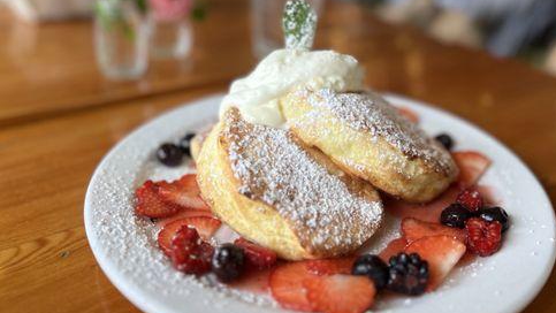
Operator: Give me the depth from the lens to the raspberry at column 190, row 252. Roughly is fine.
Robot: About 46 centimetres from the camera.
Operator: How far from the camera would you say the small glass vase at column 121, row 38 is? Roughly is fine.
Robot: Estimated at 71 centimetres.
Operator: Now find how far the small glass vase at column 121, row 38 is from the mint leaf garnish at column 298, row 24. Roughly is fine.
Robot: 22 centimetres or so.
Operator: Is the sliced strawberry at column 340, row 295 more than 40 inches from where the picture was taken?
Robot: No.
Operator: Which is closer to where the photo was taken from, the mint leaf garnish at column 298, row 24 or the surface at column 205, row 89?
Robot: The nearer one is the mint leaf garnish at column 298, row 24.
